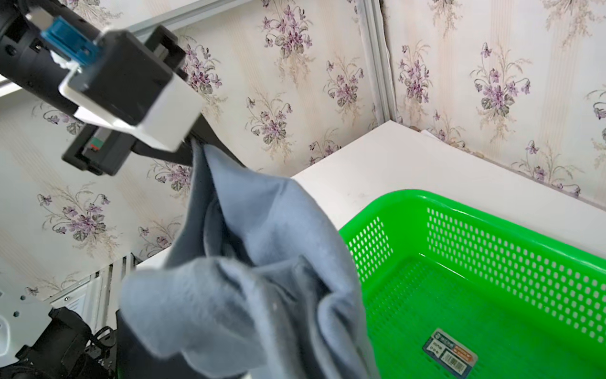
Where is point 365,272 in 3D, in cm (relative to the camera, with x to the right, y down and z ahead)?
(9.2, 11.1, 46.4)

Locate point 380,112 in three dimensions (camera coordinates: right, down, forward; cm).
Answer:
(22.2, -20.4, 88.5)

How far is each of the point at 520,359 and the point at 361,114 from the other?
2.117ft

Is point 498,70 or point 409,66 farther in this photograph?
point 409,66

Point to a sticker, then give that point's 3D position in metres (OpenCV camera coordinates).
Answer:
(450, 354), at (0.176, 0.182, 0.378)

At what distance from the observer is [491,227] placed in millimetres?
376

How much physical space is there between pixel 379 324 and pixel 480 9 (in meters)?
0.516

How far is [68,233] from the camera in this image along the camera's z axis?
698 millimetres

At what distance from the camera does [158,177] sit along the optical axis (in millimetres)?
723

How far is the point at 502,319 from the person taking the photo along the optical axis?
15.19 inches

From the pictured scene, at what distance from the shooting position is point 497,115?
23.04 inches

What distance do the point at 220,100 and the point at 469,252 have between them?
56.6cm

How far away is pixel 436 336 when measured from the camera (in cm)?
39.8

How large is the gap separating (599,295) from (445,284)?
0.171 m

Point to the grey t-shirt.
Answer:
[259,289]

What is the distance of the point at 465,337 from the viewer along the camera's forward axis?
1.265 ft

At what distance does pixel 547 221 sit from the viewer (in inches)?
18.44

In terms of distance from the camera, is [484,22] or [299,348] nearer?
[299,348]

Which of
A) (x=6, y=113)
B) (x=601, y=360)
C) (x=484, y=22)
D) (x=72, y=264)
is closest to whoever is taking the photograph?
(x=601, y=360)
